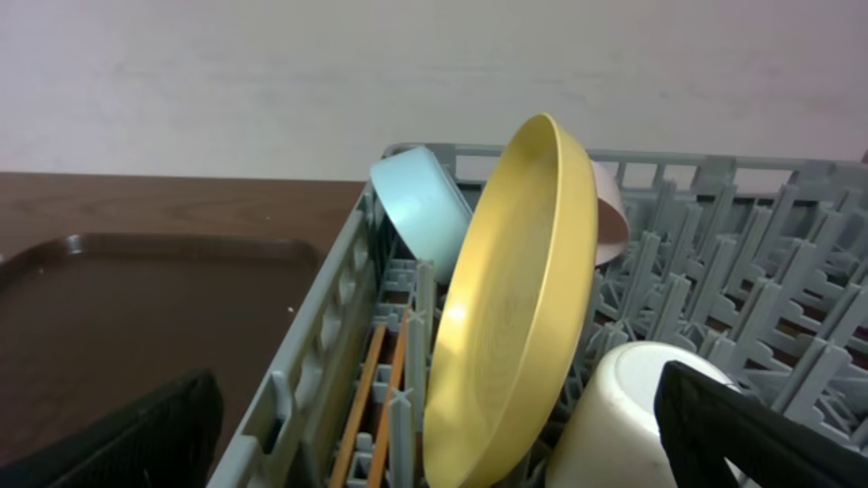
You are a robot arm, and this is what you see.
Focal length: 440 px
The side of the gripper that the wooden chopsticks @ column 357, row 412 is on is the left.
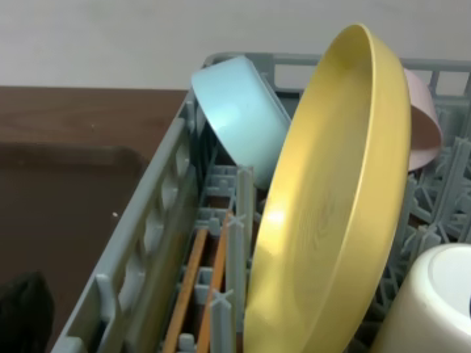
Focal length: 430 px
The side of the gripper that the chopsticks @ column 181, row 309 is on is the left.
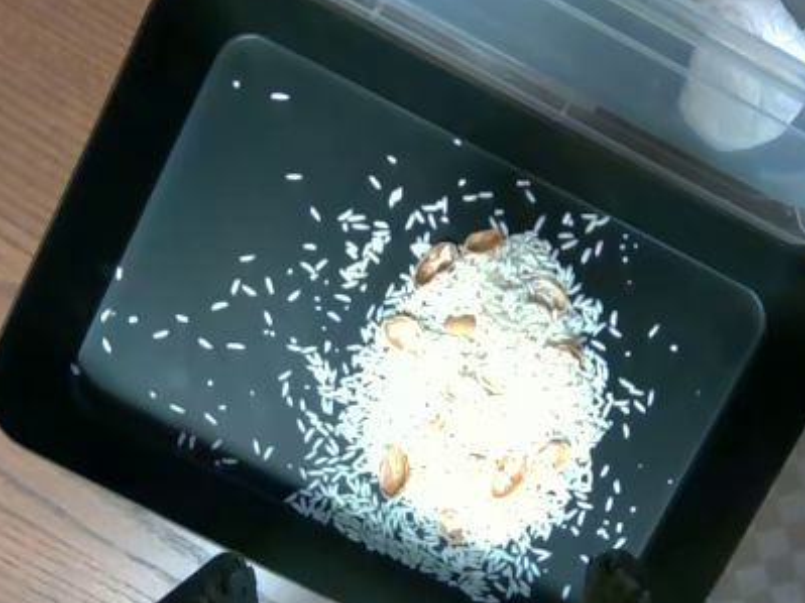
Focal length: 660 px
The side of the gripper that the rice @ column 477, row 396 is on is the right.
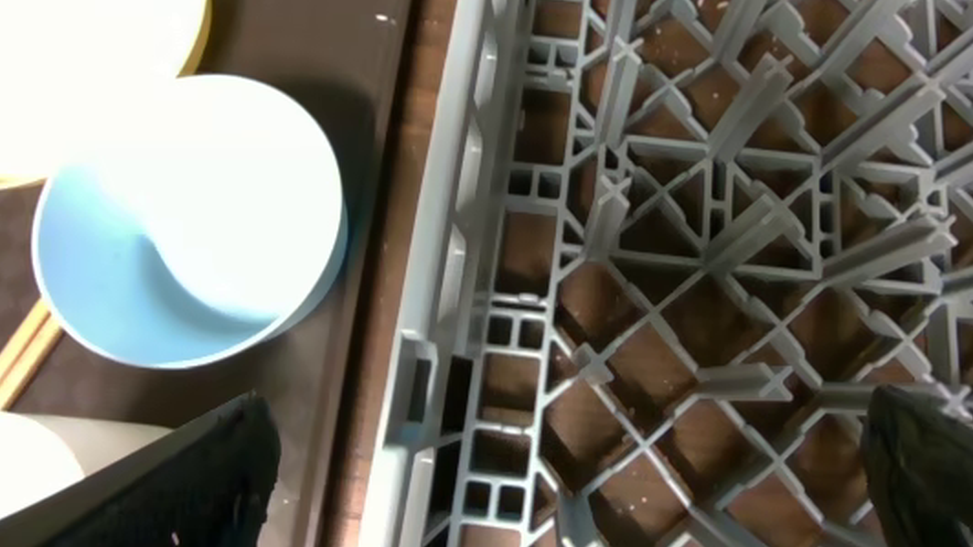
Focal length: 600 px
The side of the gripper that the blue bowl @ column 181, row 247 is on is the left.
